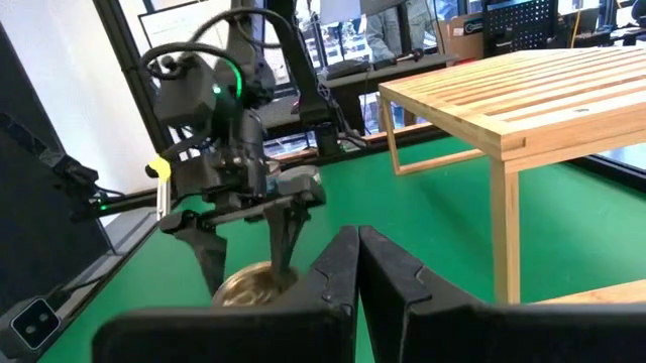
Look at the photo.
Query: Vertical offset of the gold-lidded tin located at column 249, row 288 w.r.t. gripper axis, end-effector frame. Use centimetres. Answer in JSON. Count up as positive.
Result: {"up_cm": -14.8}
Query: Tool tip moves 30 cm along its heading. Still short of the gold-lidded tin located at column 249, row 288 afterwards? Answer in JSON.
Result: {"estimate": false}
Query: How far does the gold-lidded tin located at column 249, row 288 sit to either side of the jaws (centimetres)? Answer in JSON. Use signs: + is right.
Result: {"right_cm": -8.5}
